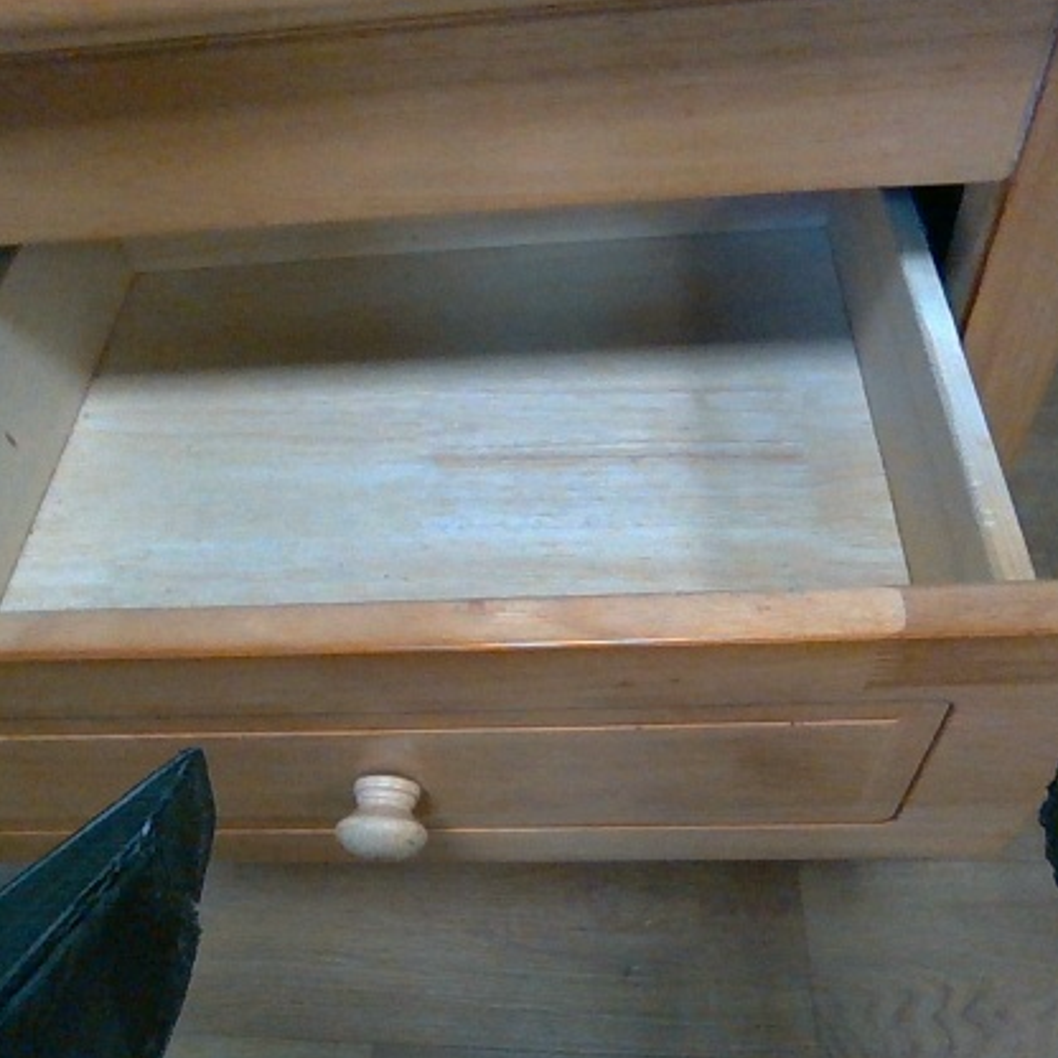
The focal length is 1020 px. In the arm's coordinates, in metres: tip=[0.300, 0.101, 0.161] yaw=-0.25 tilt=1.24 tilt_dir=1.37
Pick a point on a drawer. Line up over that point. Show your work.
Drawer: at (479, 471)
Spot straight below the gripper: below the picture
Gap right in the picture ~ -0.051 m
Gap up in the picture ~ 0.228 m
Picture right, in the arm's axes = (cos(yaw), sin(yaw)) = (cos(-0.25), sin(-0.25)) = (0.969, -0.247)
Picture up, in the arm's axes = (-sin(yaw), cos(yaw)) = (0.247, 0.969)
Move = gap right * picture right + gap up * picture up = -0.051 * (0.969, -0.247) + 0.228 * (0.247, 0.969) = (0.007, 0.234) m
Goal = tip + move = (0.300, 0.101) + (0.007, 0.234) = (0.307, 0.335) m
Distance to move = sqrt(0.007**2 + 0.234**2) = 0.234 m
Lined up before moving (within 0.02 m)? 0.234 >= 0.02, so no
